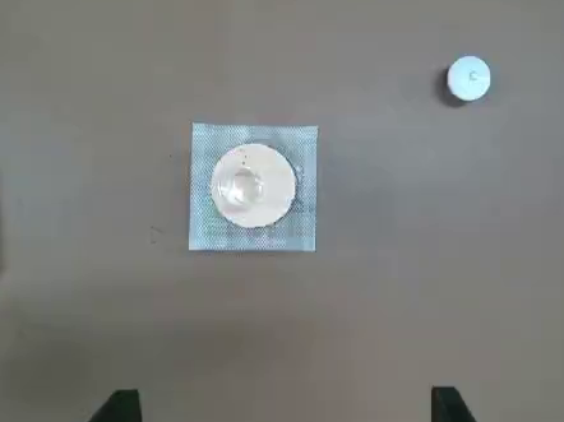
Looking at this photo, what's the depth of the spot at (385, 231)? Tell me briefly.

61cm or so.

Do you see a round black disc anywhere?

no

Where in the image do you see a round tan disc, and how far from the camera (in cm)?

(254, 186), 49cm

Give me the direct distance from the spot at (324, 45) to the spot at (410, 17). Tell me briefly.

It's about 11cm.

